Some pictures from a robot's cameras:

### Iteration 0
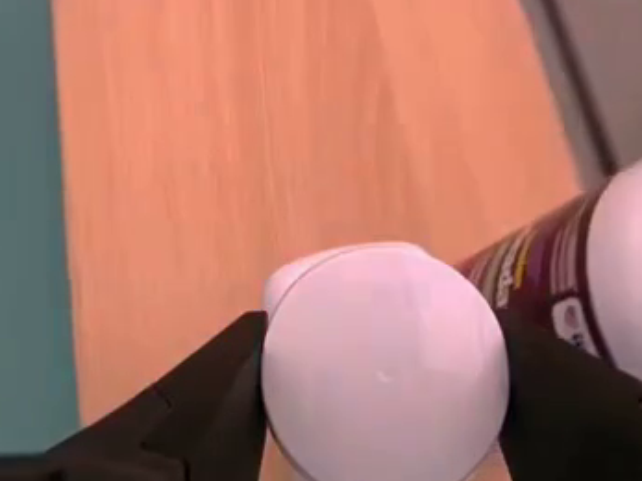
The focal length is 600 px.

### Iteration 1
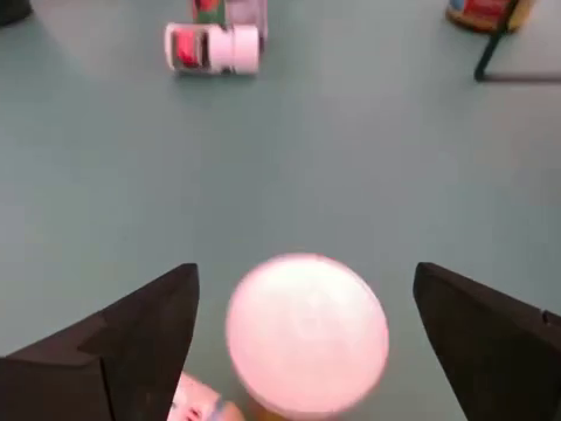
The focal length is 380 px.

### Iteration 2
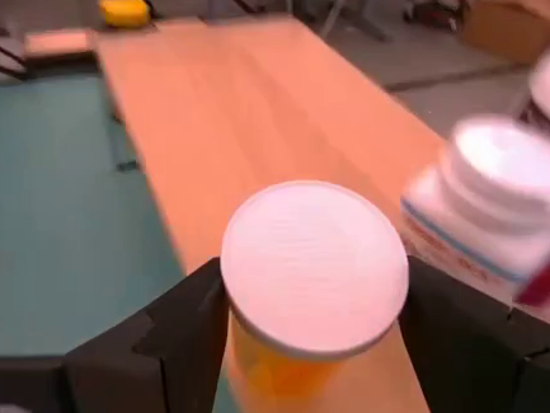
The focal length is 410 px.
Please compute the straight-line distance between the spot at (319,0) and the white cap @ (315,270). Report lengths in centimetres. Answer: 334.5 cm
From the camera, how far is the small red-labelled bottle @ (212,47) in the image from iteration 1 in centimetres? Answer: 27.0 cm
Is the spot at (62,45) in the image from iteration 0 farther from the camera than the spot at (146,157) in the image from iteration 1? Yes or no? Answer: No
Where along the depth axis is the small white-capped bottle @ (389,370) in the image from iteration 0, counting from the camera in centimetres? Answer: 8.9 cm
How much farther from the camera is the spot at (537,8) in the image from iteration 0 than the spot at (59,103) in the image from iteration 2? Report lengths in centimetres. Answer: 137.6 cm
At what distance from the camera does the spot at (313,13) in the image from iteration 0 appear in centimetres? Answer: 22.8 cm
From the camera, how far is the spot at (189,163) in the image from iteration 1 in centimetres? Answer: 23.0 cm
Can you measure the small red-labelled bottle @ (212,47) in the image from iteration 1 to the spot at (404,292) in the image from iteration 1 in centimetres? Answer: 21.1 cm
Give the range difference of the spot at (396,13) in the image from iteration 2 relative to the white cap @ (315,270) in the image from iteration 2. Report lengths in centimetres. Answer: 312.4 cm
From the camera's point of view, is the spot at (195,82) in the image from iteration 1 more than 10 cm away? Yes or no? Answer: Yes
